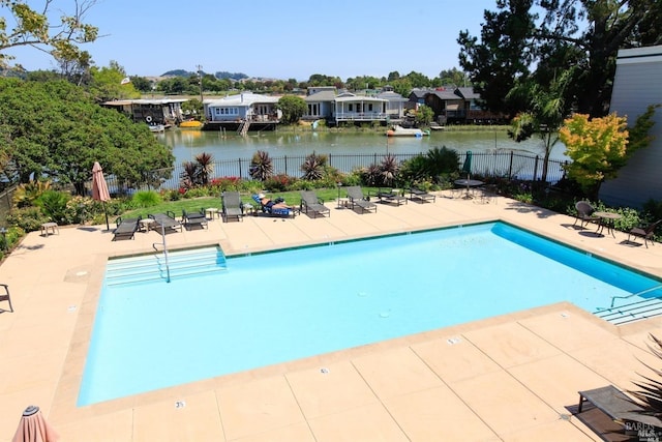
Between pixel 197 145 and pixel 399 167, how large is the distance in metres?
36.5

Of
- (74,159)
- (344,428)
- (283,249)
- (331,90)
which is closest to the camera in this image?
(344,428)

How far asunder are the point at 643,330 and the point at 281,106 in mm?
58007

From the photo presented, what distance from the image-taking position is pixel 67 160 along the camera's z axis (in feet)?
54.5

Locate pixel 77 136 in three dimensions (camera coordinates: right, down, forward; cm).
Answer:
(-961, -321, 1688)

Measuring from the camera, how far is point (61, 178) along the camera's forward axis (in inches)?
656

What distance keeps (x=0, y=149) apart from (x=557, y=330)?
1615 centimetres

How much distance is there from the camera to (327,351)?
8.06m

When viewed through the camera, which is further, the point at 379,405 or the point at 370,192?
the point at 370,192

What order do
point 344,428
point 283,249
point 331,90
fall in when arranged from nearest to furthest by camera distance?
point 344,428, point 283,249, point 331,90

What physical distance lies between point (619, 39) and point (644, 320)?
46.6 feet

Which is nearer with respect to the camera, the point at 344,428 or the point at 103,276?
the point at 344,428

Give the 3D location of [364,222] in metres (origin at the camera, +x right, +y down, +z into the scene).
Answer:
(1.10, 0.03, 14.57)

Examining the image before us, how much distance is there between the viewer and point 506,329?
7902mm

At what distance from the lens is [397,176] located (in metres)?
19.3

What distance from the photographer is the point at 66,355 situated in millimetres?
7211

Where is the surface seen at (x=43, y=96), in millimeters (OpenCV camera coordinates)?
(-11975, -5178, 18609)

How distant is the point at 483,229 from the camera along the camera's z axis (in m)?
14.7

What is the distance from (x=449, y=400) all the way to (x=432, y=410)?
35 cm

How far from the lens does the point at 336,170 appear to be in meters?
20.3

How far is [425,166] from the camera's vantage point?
1945 cm

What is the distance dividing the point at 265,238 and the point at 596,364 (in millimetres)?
8728

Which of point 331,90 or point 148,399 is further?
point 331,90
